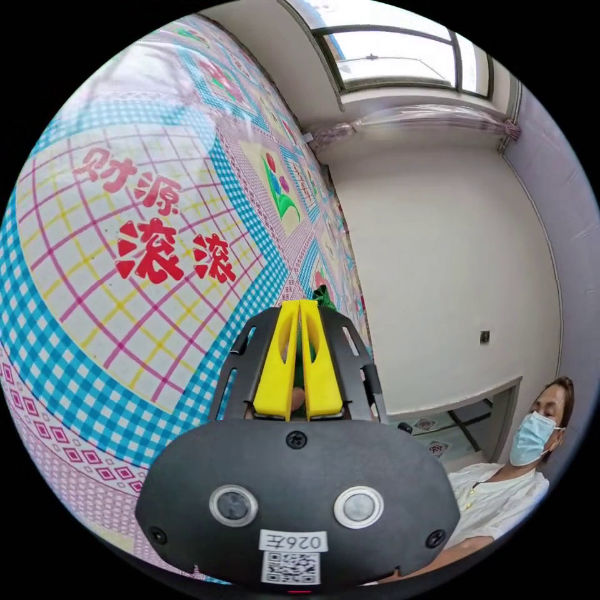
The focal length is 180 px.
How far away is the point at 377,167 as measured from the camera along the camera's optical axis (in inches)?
51.67

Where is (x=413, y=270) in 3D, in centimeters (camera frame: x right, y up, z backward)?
(88.2, 27.5, -125.0)

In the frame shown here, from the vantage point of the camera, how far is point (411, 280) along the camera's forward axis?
1.257 m

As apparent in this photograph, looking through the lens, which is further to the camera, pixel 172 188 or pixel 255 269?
pixel 255 269

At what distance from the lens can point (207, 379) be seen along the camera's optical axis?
112 millimetres

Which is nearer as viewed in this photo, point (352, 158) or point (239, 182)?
point (239, 182)

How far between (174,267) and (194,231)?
0.129ft

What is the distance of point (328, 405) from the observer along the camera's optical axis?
0.064 m

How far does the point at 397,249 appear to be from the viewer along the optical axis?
4.240ft

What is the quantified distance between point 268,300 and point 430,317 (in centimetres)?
145.2

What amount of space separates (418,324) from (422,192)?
117.6 cm

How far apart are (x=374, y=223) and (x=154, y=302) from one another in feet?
5.289

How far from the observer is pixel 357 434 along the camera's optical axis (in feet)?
0.153

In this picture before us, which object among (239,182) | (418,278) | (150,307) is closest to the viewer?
(150,307)

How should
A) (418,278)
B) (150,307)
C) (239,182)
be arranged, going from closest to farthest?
(150,307), (239,182), (418,278)

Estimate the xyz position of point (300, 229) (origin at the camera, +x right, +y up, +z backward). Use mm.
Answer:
(-9, 178, -397)

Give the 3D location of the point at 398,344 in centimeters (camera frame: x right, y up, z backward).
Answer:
(77.5, -32.4, -130.9)

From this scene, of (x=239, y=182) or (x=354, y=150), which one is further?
(x=354, y=150)

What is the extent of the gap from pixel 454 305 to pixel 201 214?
1.640m

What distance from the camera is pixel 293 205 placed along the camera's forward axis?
38.4 centimetres

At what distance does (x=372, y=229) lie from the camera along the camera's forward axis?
1368 millimetres

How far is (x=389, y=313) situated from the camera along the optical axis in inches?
52.55

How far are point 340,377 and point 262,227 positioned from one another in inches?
8.73
